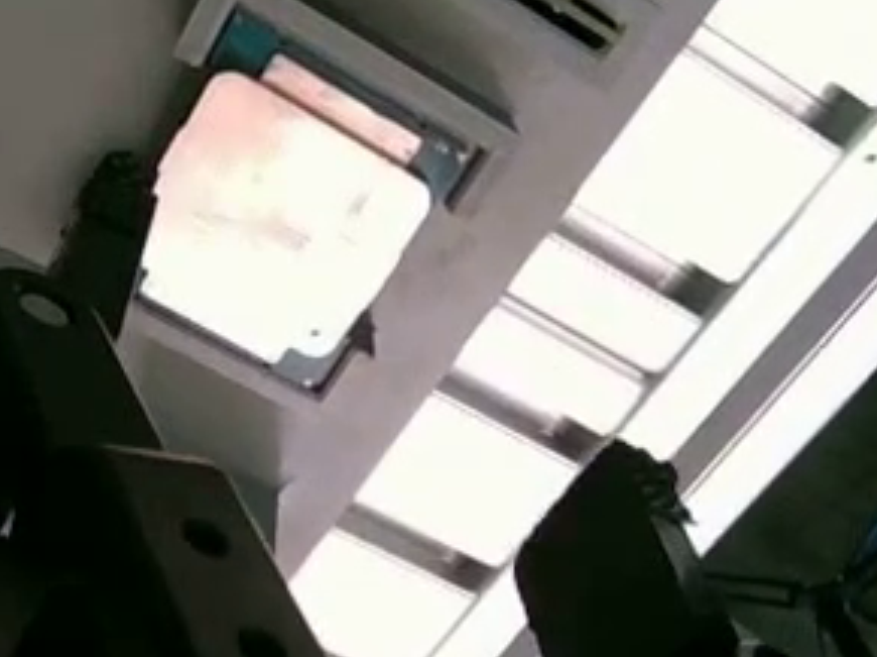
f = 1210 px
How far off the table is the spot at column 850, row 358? 0.0 centimetres
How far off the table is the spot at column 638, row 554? 10.4 centimetres
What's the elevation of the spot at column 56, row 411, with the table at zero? 12.8 centimetres
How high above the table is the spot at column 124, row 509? 14.1 centimetres
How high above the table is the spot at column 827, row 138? 0.0 centimetres
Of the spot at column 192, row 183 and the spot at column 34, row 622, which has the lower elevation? The spot at column 192, row 183
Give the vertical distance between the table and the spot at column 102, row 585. 14.5 centimetres
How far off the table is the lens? 21.1 centimetres
